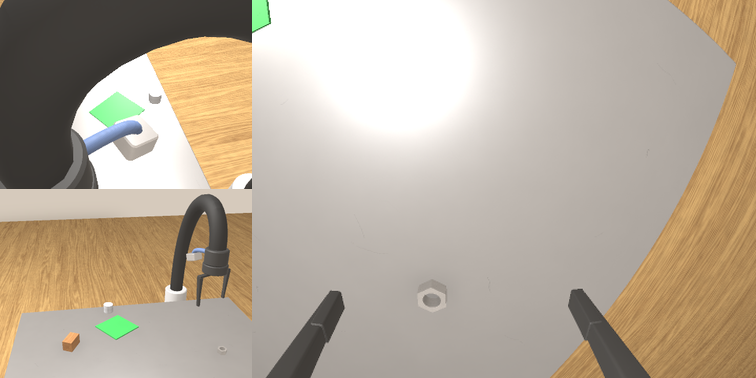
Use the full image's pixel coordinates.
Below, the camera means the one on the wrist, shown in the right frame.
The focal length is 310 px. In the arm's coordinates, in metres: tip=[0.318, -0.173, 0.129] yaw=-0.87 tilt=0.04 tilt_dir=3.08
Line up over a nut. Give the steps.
Nut: at (432, 301)
Where the gripper would land: (459, 202)
Error right in the picture ~ -0.026 m
Error up in the picture ~ -0.099 m
Picture right, in the arm's axes = (cos(yaw), sin(yaw)) = (cos(-0.87), sin(-0.87)) = (0.645, -0.764)
Picture up, in the arm's axes = (-sin(yaw), cos(yaw)) = (0.764, 0.645)
Move = error right * picture right + error up * picture up = -0.026 * (0.645, -0.764) + (-0.099) * (0.764, 0.645) = (-0.092, -0.044) m
Target = tip + move = (0.318, -0.173) + (-0.092, -0.044) = (0.226, -0.217) m
Length of the move = sqrt((-0.092)**2 + (-0.044)**2) = 0.102 m
Lined up to begin with (within 0.02 m)? 0.102 >= 0.02, so no
